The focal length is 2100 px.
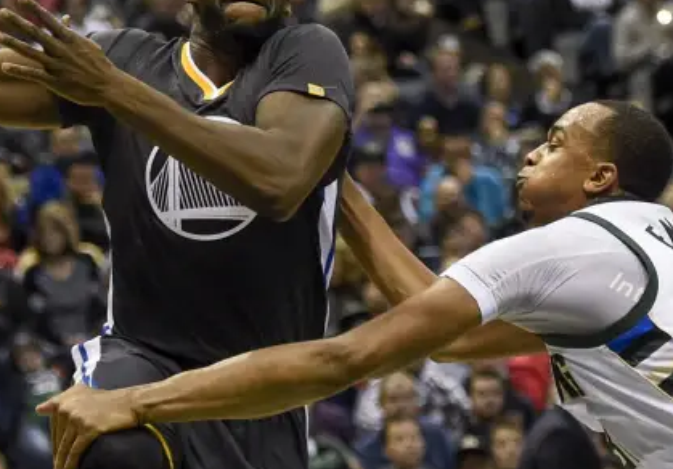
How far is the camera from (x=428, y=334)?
525 cm

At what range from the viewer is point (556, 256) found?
17.5 feet

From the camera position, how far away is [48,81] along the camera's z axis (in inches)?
202

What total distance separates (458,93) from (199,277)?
36.9ft

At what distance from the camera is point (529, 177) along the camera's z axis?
5787 millimetres

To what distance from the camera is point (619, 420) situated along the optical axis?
551cm

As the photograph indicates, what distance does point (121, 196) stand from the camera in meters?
5.80

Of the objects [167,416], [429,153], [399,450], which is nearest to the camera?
[167,416]

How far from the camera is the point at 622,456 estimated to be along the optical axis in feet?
18.7

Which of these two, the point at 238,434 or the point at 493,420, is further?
the point at 493,420

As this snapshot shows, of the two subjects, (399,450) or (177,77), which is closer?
(177,77)

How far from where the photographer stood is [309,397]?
17.3 ft

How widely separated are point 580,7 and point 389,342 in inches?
577

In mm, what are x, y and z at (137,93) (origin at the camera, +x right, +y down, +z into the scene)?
(-490, -346, 5153)

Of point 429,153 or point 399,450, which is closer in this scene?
point 399,450

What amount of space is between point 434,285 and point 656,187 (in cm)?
82

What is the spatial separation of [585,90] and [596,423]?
13.0 meters

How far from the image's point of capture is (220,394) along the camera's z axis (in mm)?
5167

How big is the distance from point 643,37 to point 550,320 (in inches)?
522

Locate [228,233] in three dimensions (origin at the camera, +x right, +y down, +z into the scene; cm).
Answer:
(-29, 0, 567)

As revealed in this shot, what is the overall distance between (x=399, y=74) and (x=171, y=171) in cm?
1182

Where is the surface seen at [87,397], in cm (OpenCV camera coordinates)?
(-62, 41, 524)

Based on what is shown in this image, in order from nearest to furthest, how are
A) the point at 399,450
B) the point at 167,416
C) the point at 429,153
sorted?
the point at 167,416 → the point at 399,450 → the point at 429,153
